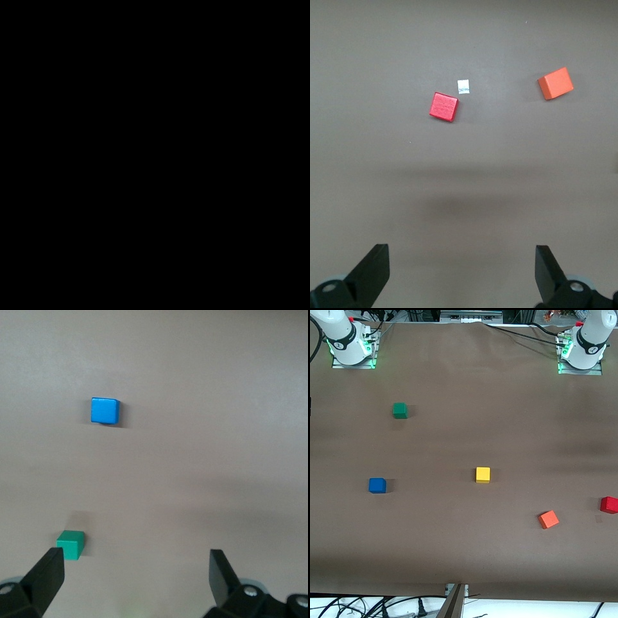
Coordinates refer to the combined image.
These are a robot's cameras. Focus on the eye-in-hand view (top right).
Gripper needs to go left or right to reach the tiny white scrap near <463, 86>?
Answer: Left
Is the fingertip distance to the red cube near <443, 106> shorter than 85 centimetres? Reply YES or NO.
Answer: YES
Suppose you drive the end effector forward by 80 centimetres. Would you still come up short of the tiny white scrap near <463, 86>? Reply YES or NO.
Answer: NO
